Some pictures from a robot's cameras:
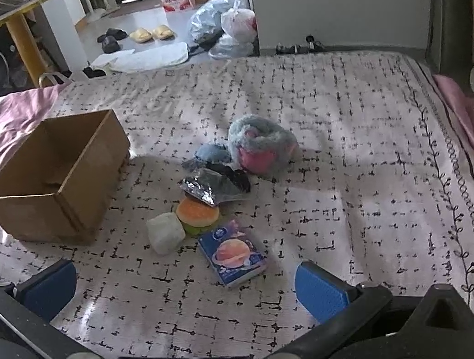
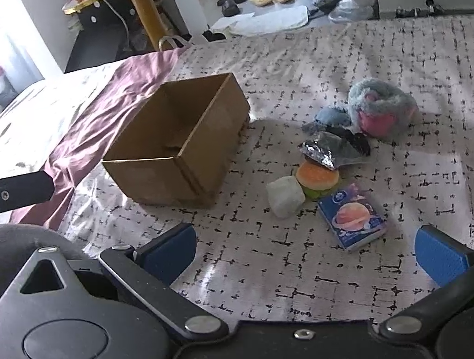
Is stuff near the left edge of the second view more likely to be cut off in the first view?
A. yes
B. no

A

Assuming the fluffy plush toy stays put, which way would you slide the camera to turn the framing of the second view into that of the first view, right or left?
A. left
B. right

B

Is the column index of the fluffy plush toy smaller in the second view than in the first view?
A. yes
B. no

B

